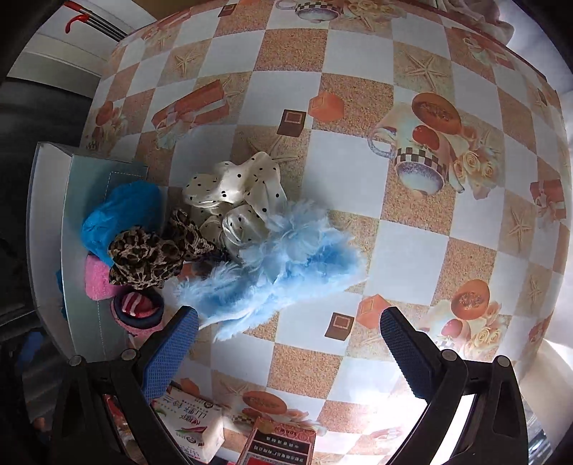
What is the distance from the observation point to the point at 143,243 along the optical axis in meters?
0.12

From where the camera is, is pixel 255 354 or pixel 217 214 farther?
pixel 255 354

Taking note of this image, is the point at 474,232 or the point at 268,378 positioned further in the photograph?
the point at 268,378

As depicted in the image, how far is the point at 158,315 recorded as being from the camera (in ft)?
0.63

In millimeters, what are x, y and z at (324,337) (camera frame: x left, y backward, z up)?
(-32, -182, -82)

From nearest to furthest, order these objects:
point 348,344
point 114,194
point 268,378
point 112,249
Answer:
point 112,249
point 114,194
point 348,344
point 268,378

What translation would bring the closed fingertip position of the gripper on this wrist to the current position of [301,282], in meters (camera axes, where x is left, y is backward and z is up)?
(-0.007, -0.006, 0.013)

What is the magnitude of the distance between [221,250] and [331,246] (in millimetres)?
76

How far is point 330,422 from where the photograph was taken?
7.68 inches

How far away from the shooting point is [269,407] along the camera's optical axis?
20.5 centimetres

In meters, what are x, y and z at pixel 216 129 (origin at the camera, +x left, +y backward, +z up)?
(0.066, -0.175, 0.106)

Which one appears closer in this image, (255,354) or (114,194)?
(114,194)

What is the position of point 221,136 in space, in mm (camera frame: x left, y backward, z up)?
(60, -175, 97)

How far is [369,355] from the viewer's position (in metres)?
0.18

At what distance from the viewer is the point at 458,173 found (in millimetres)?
142

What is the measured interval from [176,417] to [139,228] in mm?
228

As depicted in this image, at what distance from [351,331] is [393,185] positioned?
126mm

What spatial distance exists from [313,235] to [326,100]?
123mm

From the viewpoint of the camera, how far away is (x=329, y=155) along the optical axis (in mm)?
162

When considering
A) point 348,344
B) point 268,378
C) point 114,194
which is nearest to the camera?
point 114,194

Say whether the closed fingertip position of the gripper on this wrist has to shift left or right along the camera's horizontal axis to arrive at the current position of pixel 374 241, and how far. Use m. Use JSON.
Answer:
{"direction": "right", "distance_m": 0.067}

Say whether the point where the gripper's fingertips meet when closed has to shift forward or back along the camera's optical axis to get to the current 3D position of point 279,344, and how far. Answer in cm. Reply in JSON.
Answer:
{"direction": "forward", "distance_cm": 6.1}

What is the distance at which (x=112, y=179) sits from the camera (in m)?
0.15

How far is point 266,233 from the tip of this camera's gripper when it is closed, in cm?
4.6

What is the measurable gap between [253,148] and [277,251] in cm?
9.8

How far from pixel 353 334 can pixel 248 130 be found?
0.20 metres

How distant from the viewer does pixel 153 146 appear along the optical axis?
0.624 feet
